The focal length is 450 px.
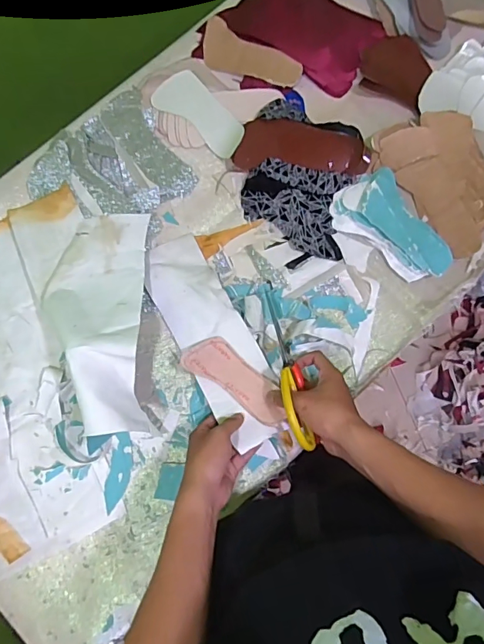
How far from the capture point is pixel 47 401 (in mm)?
630

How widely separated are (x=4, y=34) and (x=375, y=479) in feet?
3.588

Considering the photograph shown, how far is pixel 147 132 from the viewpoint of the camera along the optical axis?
0.695 m

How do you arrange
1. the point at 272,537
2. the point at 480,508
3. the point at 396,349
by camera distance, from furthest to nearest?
the point at 396,349
the point at 272,537
the point at 480,508

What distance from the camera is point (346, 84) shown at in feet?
2.355

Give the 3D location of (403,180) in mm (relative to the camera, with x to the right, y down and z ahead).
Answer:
(249, -218, 695)

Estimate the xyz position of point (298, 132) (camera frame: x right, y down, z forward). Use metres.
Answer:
(0.083, -0.281, 0.665)

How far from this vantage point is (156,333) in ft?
2.156

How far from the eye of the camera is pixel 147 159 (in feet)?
2.264

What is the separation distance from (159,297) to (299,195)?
26.1cm

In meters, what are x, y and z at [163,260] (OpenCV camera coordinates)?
(-0.118, -0.093, 0.675)

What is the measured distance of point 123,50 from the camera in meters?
1.005

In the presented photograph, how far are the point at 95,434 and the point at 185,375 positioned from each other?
0.167 meters

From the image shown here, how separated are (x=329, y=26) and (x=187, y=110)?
0.265 metres

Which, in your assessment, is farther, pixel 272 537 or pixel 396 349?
pixel 396 349

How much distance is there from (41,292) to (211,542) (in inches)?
15.78

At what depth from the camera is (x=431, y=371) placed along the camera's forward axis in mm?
1429

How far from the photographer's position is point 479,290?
1342 mm

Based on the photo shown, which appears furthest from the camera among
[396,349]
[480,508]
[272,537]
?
[396,349]

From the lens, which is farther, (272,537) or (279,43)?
(279,43)

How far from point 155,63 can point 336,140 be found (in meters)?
0.320

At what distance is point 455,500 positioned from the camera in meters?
0.410
